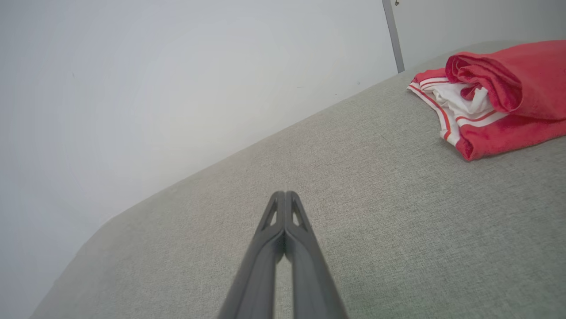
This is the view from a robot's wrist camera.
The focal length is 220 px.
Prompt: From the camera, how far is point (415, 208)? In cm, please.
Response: Roughly 17.9 centimeters.

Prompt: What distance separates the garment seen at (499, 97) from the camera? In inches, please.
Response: Roughly 7.0 inches.

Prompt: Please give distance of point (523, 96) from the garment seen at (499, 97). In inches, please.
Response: Roughly 0.7 inches.

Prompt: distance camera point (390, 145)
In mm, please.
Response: Roughly 243 millimeters.

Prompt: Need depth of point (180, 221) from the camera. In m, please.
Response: Roughly 0.342 meters.

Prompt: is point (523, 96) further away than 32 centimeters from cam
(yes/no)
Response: No.

